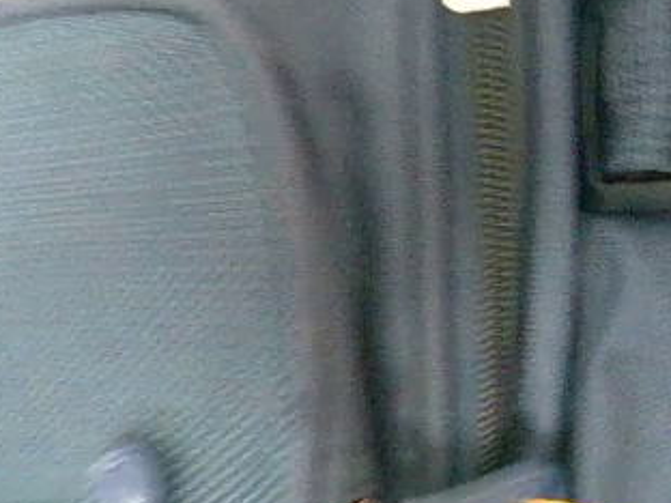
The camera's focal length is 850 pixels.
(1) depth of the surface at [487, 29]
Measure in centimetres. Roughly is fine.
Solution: That's 13 centimeters.
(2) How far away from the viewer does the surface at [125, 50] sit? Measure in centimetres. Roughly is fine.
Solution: Estimated at 14 centimeters.
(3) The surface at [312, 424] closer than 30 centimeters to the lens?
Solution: yes
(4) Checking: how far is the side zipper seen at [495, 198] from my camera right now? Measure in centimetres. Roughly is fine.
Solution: I'd estimate 13 centimeters.
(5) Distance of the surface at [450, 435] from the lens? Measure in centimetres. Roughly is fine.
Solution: About 14 centimeters from the camera.
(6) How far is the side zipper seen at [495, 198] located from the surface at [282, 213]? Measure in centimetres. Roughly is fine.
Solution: I'd say 3 centimeters.
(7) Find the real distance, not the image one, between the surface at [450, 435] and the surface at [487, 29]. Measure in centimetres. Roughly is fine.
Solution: It's about 6 centimeters.
